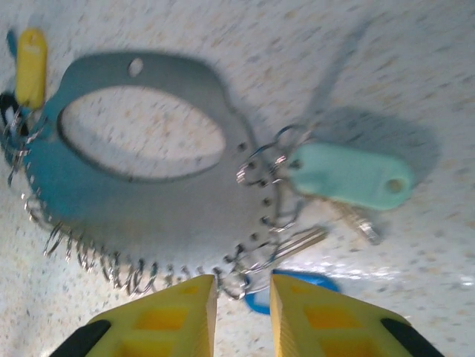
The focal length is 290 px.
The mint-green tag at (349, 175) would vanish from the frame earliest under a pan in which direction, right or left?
Left.
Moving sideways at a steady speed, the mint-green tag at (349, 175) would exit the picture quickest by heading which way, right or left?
Right.
